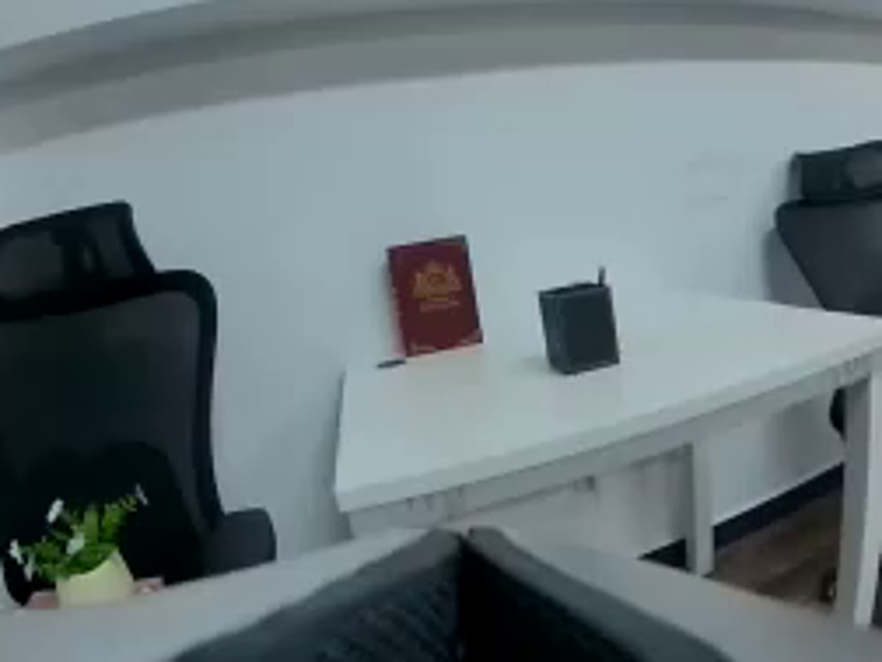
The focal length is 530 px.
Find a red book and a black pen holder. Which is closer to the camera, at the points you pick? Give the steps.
Red book: at (432, 295), depth ≈ 104.1 cm
Black pen holder: at (579, 323), depth ≈ 73.7 cm
Compare the depths: 73.7 < 104.1
Answer: black pen holder
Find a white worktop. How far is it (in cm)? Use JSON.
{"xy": [708, 369], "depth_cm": 65.3}
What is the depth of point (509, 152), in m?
1.14
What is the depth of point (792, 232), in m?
1.22
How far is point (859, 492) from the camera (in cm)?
69.7
